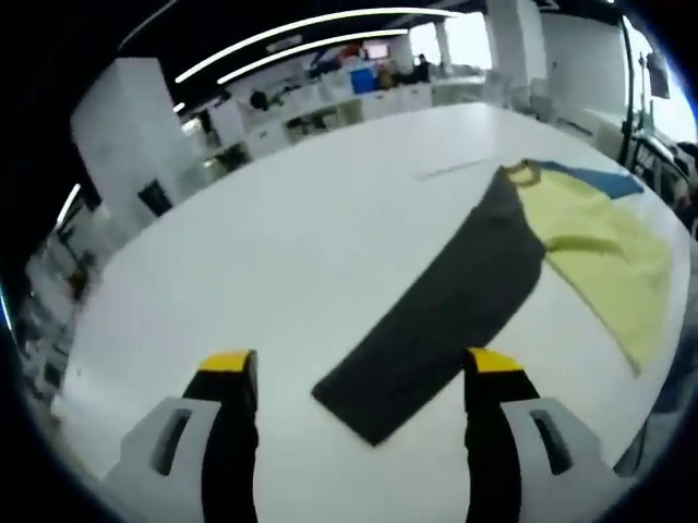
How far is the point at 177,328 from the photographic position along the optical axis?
29.9 centimetres

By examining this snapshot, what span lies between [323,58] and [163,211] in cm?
576.0

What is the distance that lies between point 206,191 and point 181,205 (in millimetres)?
161

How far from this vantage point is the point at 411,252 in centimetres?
30.4

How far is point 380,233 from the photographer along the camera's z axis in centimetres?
34.4

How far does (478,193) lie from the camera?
362 millimetres

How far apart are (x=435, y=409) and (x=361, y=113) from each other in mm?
2448

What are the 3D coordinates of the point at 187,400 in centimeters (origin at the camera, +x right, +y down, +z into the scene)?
(-6.3, 5.4, 5.5)

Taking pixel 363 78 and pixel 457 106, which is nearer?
pixel 457 106

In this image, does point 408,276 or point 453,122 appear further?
point 453,122

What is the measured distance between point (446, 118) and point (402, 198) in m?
0.607

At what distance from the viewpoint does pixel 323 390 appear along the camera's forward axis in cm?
19.5

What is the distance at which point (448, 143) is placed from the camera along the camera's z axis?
0.545 m

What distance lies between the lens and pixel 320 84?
1.786 meters

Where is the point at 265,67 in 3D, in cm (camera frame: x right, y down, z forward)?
(-251.0, -510.6, 435.2)

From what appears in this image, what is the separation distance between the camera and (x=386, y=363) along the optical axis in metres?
0.203

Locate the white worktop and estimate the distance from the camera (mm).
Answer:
[273,239], 405 mm
